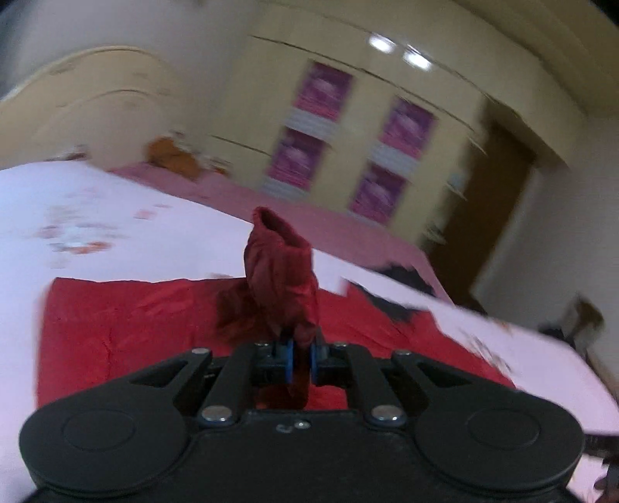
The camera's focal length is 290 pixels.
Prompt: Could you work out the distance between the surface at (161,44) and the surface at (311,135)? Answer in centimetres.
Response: It comes to 144.6 cm.

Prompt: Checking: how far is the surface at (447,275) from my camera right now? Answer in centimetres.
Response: 310.5 cm, roughly.

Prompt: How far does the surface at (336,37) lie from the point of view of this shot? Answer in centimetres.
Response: Maybe 182.5 cm.

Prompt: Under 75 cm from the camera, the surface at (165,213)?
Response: Yes.

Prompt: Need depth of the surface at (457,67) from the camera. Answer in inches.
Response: 70.6 in.

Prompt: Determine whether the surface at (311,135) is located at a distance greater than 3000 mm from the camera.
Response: No.

